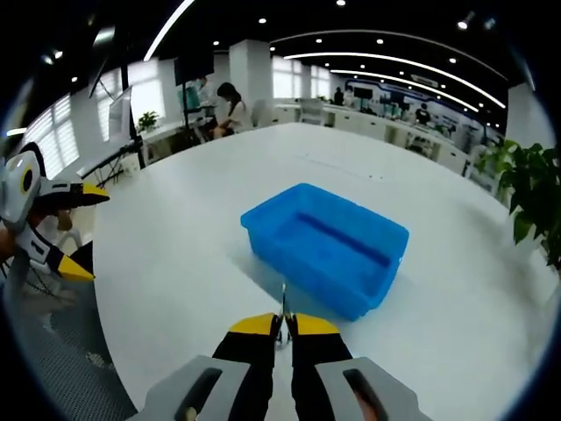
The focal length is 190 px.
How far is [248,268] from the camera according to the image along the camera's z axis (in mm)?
214

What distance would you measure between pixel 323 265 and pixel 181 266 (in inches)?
7.19

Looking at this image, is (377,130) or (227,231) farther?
(377,130)

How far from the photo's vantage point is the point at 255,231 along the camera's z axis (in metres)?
0.191

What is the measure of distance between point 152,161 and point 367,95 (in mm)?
5485

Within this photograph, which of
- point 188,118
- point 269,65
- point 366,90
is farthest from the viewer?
point 366,90

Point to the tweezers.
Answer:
[282, 303]

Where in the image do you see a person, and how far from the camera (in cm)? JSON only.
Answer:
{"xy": [233, 105], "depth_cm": 178.7}

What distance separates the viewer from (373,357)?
0.127 m

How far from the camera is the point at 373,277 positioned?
198mm

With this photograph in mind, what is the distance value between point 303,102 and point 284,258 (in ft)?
10.198

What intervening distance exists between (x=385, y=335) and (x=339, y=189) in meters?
0.287

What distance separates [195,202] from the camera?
332 mm

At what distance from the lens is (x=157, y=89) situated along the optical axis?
2.509m

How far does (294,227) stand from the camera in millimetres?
267

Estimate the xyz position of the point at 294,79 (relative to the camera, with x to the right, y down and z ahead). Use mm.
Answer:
(364, -4354, 4297)

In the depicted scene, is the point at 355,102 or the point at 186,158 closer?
the point at 186,158

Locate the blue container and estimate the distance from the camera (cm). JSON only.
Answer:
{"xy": [326, 246], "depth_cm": 23.8}

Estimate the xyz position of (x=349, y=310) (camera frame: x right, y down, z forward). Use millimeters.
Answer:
(62, 81, 152)

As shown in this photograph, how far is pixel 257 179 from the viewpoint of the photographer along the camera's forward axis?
39.6 centimetres
